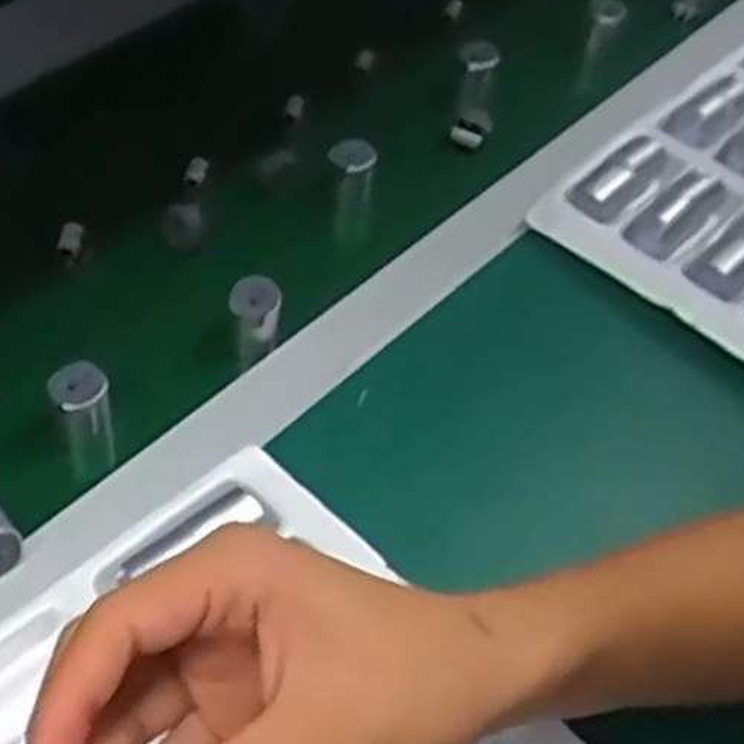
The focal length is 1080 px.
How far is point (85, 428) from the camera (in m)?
0.572
